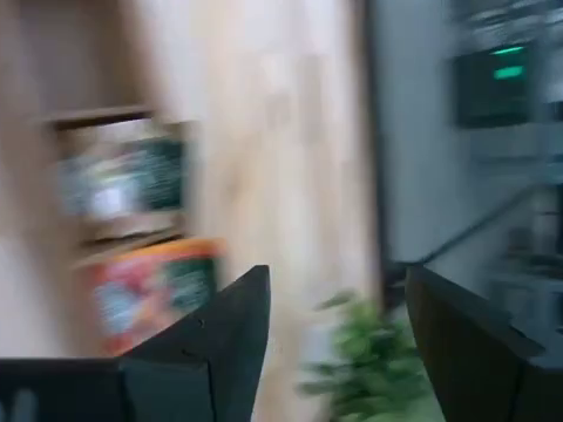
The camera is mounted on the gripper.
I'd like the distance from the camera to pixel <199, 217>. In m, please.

About 0.315 m.

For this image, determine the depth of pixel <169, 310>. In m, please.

About 0.230 m.

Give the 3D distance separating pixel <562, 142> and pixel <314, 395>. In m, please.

About 3.085 m.

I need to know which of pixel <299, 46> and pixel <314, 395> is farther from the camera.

Pixel <299, 46>.

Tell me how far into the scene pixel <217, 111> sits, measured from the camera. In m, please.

About 0.321 m.

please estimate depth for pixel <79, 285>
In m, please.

About 0.214 m.

